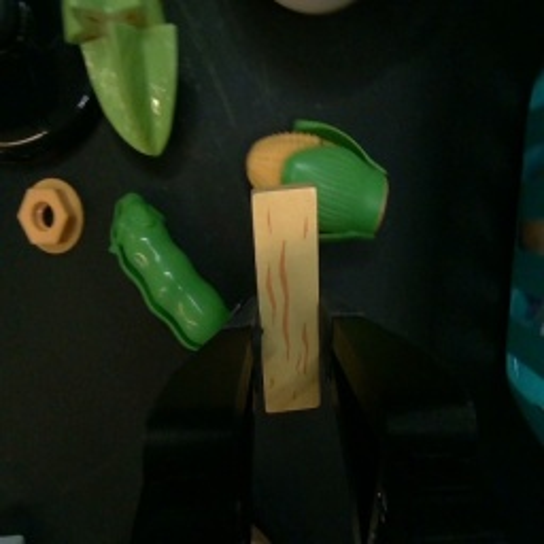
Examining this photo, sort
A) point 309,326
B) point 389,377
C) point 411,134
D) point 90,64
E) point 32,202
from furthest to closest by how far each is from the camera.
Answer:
point 411,134 > point 32,202 > point 90,64 > point 309,326 > point 389,377

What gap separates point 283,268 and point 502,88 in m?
0.187

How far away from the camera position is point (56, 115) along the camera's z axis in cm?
18.0

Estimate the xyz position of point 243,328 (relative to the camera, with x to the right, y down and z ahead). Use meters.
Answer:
(-0.010, 0.014, 0.111)

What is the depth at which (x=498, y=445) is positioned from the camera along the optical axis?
22.7 cm

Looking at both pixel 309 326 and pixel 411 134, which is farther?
pixel 411 134

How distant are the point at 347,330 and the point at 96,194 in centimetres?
16.6

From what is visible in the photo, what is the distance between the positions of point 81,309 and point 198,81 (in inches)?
4.92

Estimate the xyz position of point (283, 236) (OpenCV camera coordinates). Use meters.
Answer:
(0.004, -0.009, 0.119)

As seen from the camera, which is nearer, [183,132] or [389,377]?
[389,377]

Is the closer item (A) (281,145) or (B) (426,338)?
(A) (281,145)

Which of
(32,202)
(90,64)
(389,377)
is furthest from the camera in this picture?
(32,202)

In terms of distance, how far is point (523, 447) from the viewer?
22.8 cm

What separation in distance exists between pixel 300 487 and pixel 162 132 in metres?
0.184

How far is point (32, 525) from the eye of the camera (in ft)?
0.688

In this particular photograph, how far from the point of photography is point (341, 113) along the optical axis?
0.204 meters

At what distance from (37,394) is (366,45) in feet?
0.848

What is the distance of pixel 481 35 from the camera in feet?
0.676

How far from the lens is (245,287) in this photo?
0.208 metres

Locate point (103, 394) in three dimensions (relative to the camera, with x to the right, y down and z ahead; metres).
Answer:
(-0.107, 0.058, 0.207)

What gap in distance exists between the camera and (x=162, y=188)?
201 mm

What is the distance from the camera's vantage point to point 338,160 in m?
0.169

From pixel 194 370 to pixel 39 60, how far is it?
17.3 cm
